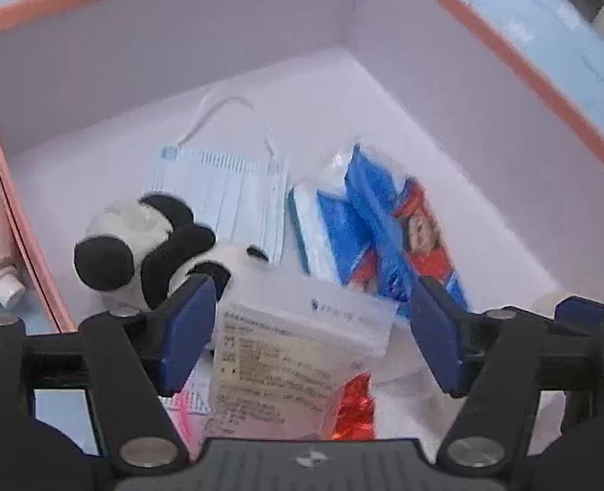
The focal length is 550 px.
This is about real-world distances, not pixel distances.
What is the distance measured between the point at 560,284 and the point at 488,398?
1.125 feet

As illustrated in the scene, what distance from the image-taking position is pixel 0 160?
0.206 metres

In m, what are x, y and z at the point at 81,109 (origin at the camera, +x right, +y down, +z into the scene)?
(-0.150, -0.088, 0.347)

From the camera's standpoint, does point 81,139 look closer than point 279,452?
No

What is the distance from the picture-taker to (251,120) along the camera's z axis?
403 millimetres

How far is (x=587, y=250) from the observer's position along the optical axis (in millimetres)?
345

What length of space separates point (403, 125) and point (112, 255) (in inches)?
10.42

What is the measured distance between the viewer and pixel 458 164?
1.362ft

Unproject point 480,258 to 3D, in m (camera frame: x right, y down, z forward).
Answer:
(0.127, 0.011, 0.384)

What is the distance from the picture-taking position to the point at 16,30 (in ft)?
0.858

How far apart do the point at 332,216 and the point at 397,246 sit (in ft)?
0.197

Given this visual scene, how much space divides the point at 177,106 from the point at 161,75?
1.15 inches

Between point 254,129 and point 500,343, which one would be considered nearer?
point 500,343

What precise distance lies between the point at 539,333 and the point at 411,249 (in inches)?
10.63

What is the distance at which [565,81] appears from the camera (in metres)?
0.540

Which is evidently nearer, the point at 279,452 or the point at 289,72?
the point at 279,452

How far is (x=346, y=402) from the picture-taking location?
10.80 inches

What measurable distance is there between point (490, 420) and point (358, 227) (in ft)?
0.919

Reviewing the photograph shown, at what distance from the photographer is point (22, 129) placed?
32.5 cm

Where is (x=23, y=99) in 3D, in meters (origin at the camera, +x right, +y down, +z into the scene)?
(-0.174, -0.085, 0.306)

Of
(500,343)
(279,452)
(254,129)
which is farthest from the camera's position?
(254,129)

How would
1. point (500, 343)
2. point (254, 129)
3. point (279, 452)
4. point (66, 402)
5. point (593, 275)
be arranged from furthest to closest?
1. point (254, 129)
2. point (593, 275)
3. point (66, 402)
4. point (500, 343)
5. point (279, 452)

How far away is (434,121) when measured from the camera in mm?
416
